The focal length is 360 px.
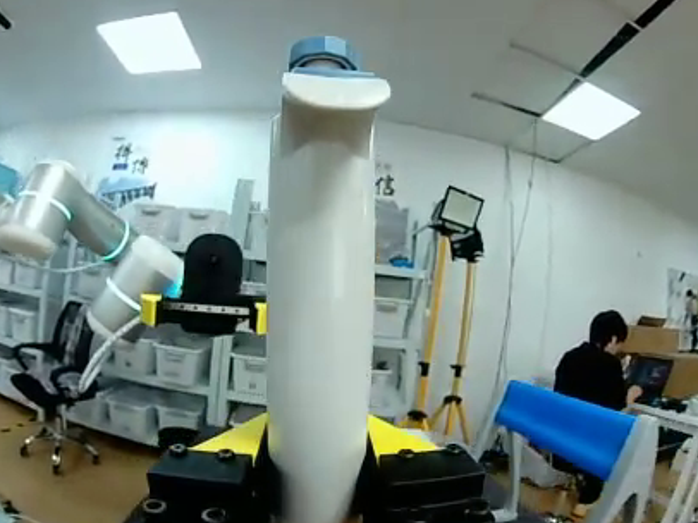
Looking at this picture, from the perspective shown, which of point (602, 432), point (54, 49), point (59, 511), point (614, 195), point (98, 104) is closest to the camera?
point (602, 432)

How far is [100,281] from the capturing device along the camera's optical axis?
187.5 centimetres

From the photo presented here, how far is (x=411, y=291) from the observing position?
2.547 m

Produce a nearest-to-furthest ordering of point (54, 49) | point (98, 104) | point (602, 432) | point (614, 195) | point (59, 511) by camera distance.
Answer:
point (602, 432) < point (59, 511) < point (54, 49) < point (98, 104) < point (614, 195)

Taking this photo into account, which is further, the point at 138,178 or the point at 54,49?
the point at 138,178

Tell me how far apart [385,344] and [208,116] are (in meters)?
2.250

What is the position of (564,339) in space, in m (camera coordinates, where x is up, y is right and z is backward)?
(-0.645, 1.910, -2.730)

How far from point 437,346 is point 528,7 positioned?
2273mm

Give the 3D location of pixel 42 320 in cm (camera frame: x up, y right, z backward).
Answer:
(-37.2, -209.9, -180.9)

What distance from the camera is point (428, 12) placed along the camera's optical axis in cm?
156.4

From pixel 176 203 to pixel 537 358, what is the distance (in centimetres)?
316.2

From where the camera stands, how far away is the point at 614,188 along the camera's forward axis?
3015mm

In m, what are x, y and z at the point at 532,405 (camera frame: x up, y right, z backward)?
(-0.189, 0.254, -0.422)

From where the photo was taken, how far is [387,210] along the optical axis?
2.685 metres

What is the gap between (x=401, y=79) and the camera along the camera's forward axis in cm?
223.7

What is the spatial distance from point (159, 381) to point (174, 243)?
2.758ft

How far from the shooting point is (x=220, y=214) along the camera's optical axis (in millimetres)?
2102

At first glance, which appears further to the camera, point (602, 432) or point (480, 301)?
point (480, 301)

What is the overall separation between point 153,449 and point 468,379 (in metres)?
2.326

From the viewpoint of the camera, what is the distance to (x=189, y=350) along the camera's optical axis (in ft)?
6.211

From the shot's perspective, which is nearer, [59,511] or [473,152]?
[59,511]

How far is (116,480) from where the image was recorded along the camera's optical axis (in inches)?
54.30

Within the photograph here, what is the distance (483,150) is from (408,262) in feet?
4.635
